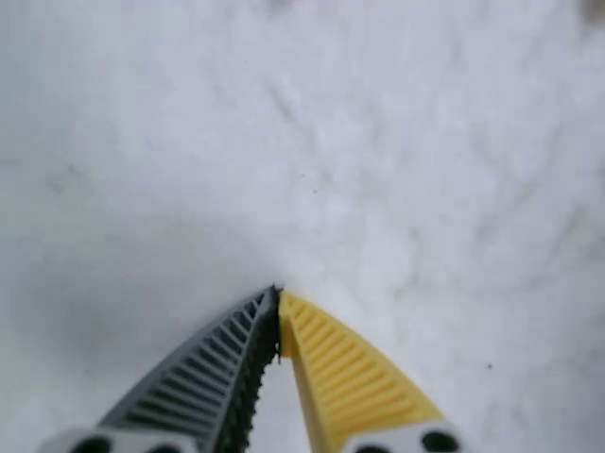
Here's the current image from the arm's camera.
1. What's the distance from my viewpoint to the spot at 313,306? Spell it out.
Twelve centimetres
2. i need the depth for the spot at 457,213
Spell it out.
Eleven centimetres
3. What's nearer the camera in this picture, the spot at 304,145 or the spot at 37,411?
The spot at 304,145
